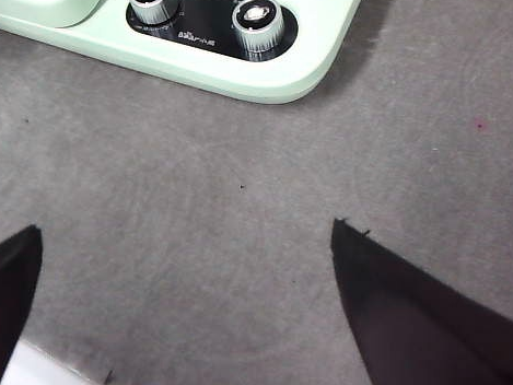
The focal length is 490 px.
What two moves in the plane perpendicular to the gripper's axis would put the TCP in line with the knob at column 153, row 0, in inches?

0.9 inches to the left and 1.0 inches up

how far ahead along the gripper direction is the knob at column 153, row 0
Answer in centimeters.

25.9 centimeters

